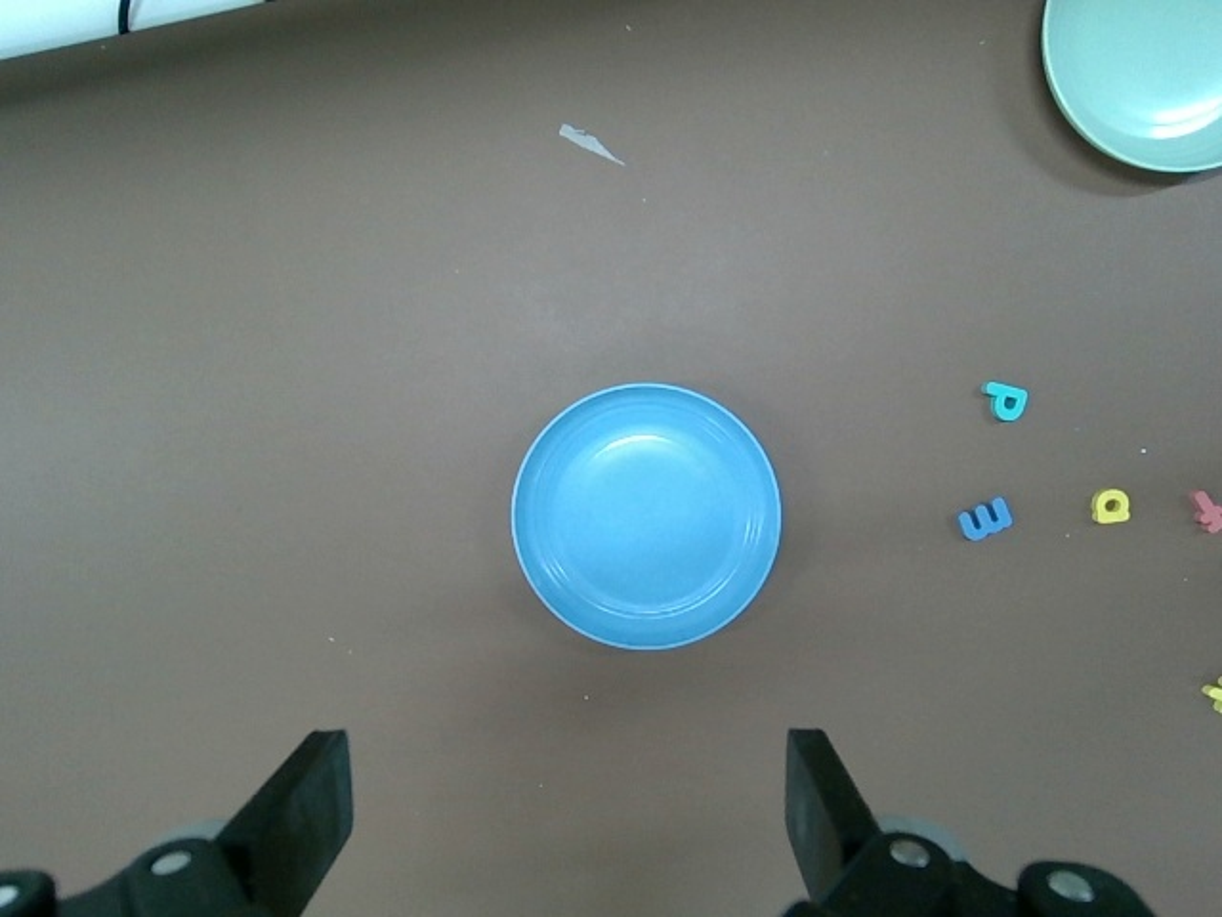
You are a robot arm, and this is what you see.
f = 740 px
Depth reading at the blue plate at (648,514)? Use millimeters. Roughly is fine. Number only.
Answer: 559
With the gripper opened to 300 mm, will the blue plate at (648,514) fit between the fingers?
Answer: yep
